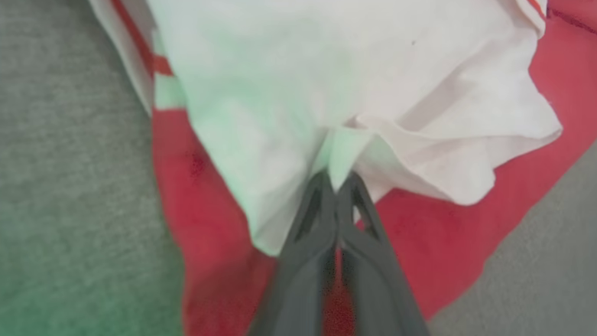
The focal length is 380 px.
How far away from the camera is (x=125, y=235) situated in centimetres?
9.0

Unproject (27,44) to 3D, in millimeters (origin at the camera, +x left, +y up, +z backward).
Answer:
(63, 29, -89)

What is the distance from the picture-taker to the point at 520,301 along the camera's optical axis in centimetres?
15.6

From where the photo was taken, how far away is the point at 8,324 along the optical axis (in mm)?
79

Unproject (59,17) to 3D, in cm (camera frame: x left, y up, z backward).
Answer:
(5.9, 3.7, -9.3)

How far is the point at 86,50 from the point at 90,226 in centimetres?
4.3

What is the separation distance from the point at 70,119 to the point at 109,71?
0.01 m

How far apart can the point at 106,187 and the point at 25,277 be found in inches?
0.87

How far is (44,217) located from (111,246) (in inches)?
0.57

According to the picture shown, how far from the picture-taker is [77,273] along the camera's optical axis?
0.279ft

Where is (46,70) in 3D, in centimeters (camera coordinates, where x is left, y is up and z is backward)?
(5.8, 2.3, -8.9)

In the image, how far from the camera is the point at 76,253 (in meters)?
0.09

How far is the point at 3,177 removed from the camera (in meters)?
0.08

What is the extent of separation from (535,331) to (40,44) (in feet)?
0.66

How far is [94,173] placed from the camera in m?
0.09

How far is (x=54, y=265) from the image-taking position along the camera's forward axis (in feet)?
0.28

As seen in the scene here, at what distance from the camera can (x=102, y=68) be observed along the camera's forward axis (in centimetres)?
9.5
